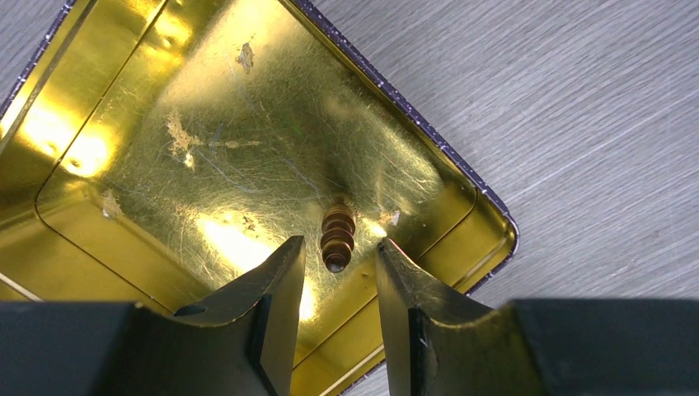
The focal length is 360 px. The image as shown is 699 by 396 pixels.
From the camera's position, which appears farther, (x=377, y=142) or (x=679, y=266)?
(x=679, y=266)

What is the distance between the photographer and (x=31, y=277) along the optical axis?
15.8 centimetres

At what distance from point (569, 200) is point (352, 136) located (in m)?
0.116

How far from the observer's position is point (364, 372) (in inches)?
6.04

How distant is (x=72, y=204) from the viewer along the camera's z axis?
18.5 centimetres

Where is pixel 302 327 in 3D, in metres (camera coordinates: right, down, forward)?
(-0.025, 0.073, 0.207)

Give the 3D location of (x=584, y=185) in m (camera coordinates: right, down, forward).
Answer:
(0.121, -0.009, 0.179)

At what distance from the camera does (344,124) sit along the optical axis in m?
0.168

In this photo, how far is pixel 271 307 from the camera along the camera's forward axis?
0.267 ft

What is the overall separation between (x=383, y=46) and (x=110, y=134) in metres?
0.138

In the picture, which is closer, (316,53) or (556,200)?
(316,53)

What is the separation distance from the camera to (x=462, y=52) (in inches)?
6.31

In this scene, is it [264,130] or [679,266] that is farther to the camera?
[679,266]

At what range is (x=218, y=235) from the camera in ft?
0.619

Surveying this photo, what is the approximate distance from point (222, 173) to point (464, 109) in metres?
0.122

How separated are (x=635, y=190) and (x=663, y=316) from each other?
0.615 ft

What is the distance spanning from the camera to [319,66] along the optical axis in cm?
16.0
